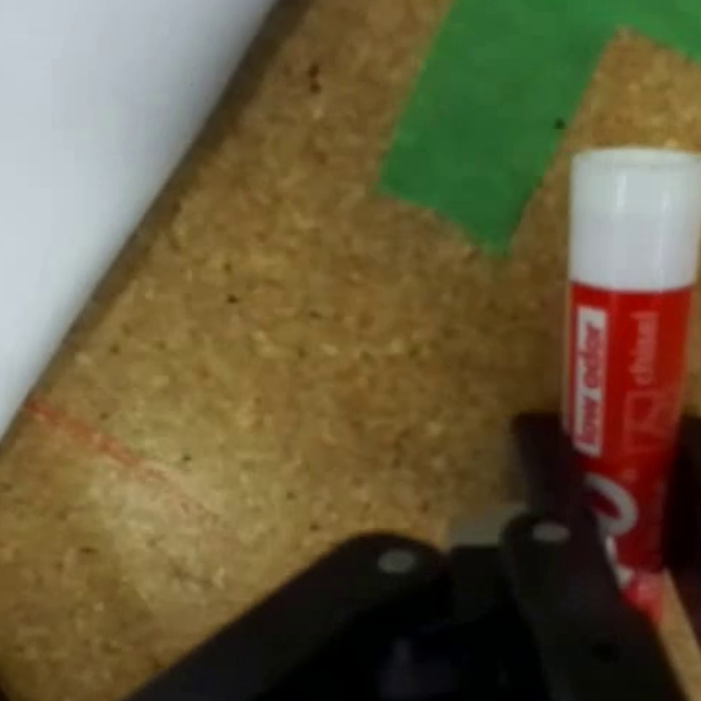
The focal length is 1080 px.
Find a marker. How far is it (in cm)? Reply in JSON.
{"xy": [632, 361], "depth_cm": 14.9}
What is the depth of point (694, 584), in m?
0.153
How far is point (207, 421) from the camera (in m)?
0.168
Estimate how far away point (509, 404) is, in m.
0.166
